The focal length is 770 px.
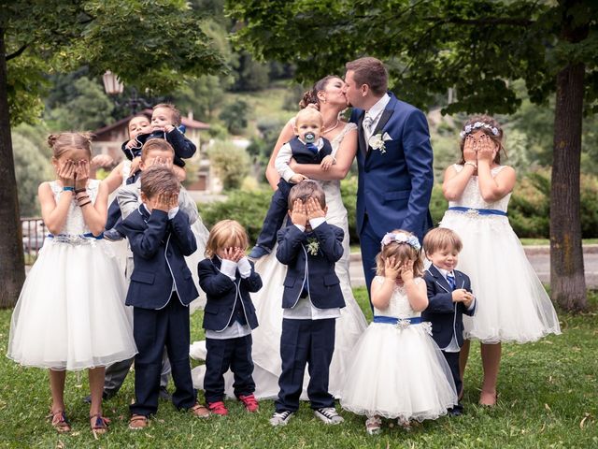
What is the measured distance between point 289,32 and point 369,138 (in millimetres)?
4341

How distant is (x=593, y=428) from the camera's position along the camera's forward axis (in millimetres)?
4930

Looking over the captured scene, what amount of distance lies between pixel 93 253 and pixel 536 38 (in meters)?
6.27

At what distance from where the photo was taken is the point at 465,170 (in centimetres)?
544

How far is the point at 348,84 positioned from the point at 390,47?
515cm

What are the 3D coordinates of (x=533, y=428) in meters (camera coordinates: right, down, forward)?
(1.49, 1.30, 4.91)

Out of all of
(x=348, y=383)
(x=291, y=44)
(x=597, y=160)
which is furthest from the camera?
(x=597, y=160)

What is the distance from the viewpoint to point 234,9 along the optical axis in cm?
981

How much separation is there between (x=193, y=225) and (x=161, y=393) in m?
1.30

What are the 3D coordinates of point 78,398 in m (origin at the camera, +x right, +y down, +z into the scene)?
(-1.66, 1.31, 5.80)

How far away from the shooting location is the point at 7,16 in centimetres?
920

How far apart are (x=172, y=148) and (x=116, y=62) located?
451 cm

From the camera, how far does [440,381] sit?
15.9 ft

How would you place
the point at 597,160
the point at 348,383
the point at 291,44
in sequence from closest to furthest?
the point at 348,383, the point at 291,44, the point at 597,160

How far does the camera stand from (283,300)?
516 cm

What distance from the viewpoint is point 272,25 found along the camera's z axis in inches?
381

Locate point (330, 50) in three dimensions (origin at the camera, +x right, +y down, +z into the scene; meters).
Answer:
(0.42, -2.34, 10.39)

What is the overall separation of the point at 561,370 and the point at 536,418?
1660 millimetres

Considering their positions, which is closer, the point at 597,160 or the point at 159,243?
the point at 159,243

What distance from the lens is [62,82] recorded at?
70.5 meters

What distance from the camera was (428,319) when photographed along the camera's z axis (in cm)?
518

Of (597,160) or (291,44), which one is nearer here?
(291,44)

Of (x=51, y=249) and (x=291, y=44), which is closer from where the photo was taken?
(x=51, y=249)
